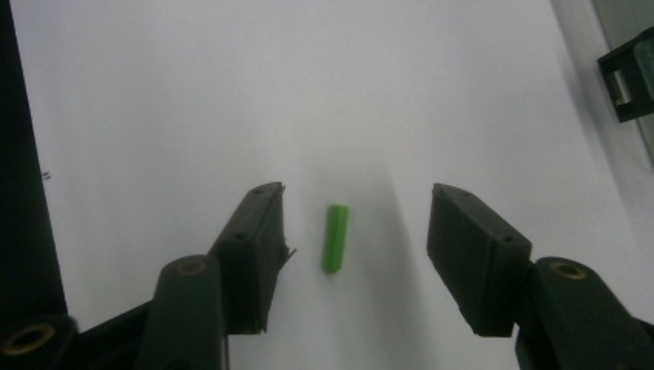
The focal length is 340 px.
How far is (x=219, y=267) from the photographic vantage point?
0.233 feet

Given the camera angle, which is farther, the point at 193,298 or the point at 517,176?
the point at 517,176

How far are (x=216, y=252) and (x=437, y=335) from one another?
97 millimetres

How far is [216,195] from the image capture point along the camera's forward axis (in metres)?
0.13

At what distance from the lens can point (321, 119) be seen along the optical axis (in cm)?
13.5

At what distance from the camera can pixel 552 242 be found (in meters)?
0.13

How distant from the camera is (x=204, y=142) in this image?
0.13 metres

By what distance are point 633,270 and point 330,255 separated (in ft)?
0.39

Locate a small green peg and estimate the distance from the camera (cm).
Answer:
(335, 238), 12.8 cm

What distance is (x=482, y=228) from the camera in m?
0.07

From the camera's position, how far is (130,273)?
130 mm

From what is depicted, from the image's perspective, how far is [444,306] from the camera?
5.07 inches

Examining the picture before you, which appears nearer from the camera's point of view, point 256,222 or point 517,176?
point 256,222

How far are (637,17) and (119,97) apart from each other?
0.20 metres

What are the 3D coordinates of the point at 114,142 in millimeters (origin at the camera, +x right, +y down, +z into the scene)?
(-85, -17, 134)

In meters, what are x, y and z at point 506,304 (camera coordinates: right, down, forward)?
(0.037, 0.025, 0.069)

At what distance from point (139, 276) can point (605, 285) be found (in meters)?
0.14

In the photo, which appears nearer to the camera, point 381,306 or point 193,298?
point 193,298
